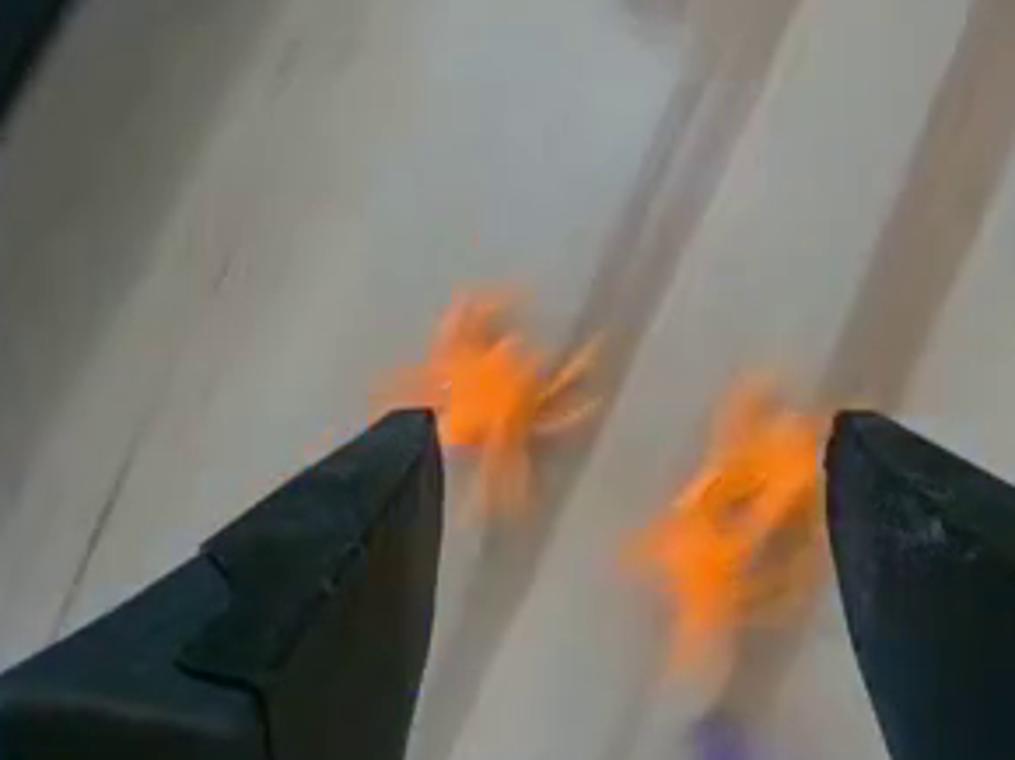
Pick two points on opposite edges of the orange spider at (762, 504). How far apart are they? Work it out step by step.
Physical span ≈ 4.4 cm
Edges: (668, 659), (816, 417)
Span in the image = √((816 − 668)² + (659 − 417)²) = 284 px
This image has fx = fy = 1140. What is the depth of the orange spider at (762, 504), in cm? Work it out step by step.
Distance = focal length × physical span ÷ span in the image = 1140 × 4.4 ÷ 284 = 17.7 cm
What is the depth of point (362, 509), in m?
0.08
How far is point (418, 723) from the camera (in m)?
0.17
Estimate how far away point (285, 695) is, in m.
0.06
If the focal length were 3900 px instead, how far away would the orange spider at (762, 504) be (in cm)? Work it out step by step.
Distance = focal length × physical span ÷ span in the image = 3900 × 4.4 ÷ 284 = 60.4 cm
